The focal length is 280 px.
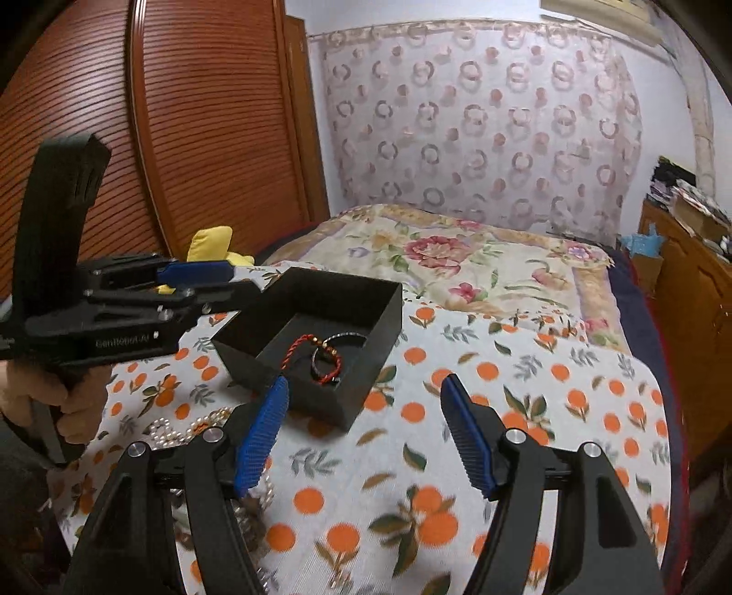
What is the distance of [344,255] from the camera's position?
1.03m

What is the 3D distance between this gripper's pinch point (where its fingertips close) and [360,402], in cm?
9.2

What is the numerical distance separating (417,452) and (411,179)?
2.06 metres

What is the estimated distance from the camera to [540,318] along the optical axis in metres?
0.54

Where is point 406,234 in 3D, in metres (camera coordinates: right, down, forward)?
(0.184, -0.331, 1.211)

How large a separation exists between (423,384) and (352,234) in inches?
39.68

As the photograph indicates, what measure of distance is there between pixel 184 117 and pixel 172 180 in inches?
8.87

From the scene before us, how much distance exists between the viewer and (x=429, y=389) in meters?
0.23

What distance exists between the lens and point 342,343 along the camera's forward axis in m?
0.28

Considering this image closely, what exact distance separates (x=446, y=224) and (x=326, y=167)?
4.400 ft

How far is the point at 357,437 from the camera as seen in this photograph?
19.8cm

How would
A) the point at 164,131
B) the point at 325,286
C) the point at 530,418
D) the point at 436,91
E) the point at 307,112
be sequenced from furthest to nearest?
the point at 307,112, the point at 436,91, the point at 164,131, the point at 325,286, the point at 530,418

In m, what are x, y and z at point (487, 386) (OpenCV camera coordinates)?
(0.106, 0.066, 0.221)

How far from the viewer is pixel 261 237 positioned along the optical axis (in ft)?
3.65

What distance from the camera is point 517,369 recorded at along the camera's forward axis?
22.9cm

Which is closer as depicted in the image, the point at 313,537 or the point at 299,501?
the point at 313,537

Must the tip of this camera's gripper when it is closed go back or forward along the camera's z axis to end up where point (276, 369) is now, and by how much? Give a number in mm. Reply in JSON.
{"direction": "forward", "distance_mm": 57}

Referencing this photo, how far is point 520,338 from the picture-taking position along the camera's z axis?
0.845 ft

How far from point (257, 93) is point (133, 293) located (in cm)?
118.8

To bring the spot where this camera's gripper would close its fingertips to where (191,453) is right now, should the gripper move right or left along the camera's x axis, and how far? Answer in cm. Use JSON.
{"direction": "left", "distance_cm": 5.0}

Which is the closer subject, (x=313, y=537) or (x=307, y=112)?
(x=313, y=537)

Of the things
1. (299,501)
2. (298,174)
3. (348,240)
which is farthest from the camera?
(298,174)

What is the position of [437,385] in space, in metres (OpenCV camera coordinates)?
(0.062, 0.065, 0.230)

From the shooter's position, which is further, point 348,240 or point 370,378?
point 348,240

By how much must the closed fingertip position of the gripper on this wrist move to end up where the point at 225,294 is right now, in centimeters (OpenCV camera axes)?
(-8.1, -4.5, 2.0)

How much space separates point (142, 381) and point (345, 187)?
2243 millimetres

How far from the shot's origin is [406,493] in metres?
0.16
